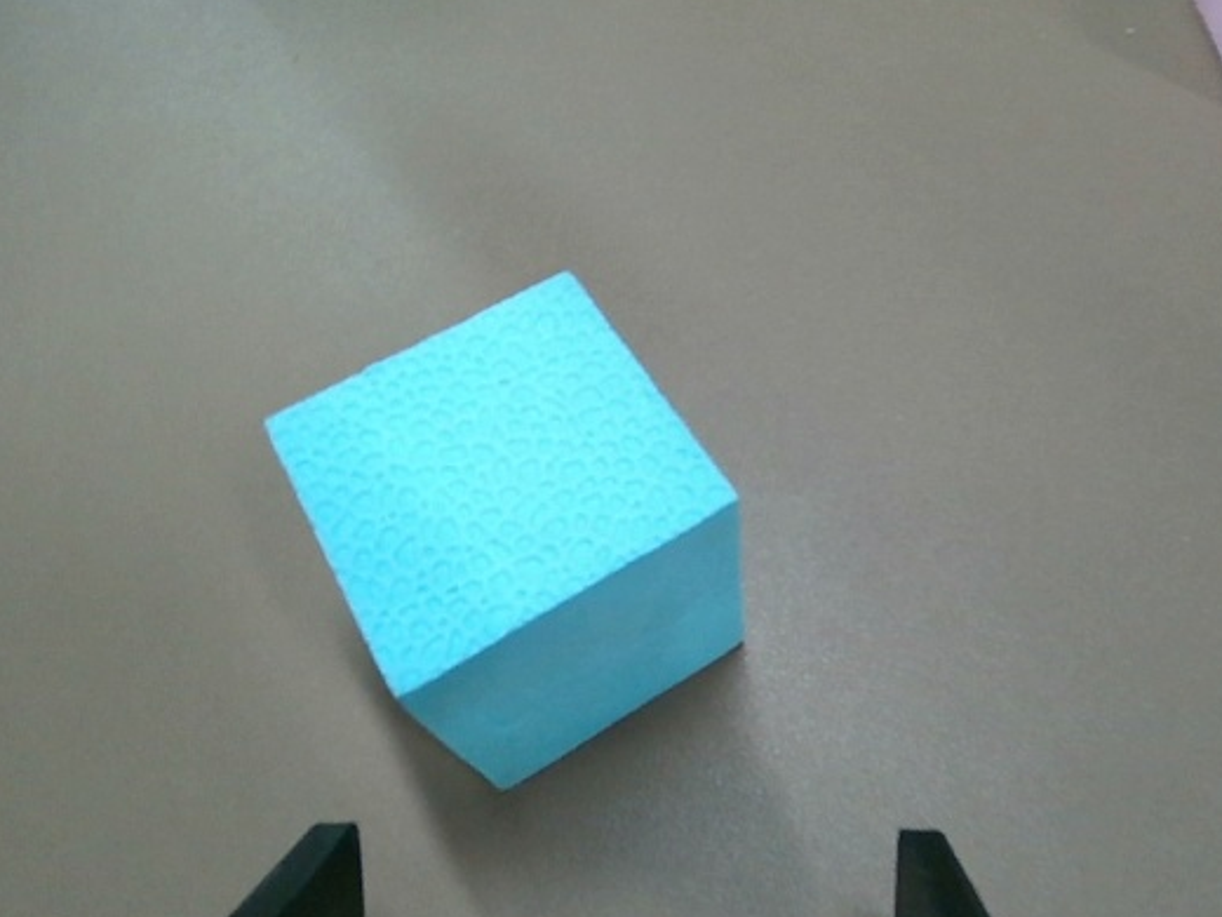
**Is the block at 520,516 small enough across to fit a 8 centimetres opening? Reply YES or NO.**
YES

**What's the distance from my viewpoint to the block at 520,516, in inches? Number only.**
5.7

